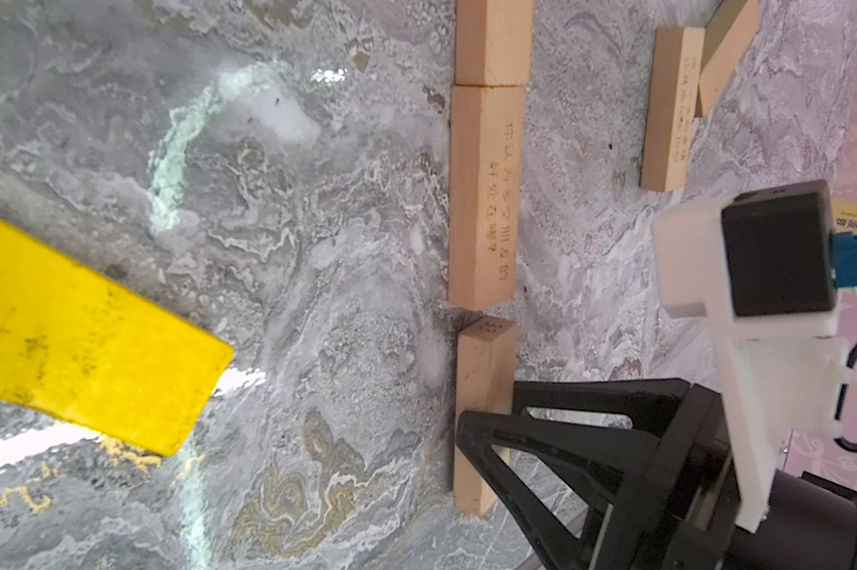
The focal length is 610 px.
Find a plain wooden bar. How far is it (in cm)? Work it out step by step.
Location: (484, 106)
Edge pixels: (484, 309), (488, 88)
Apparent size = √((488 - 484)² + (309 - 88)²) = 221 px
Real size ≈ 7.4 cm
Depth = focal length × real size / apparent size = 610 × 7.4 / 221 = 20.4 cm
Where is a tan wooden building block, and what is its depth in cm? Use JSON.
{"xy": [678, 42], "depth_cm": 29.7}
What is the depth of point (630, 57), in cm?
29.2
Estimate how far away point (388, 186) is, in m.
0.202
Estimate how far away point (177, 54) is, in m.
0.145
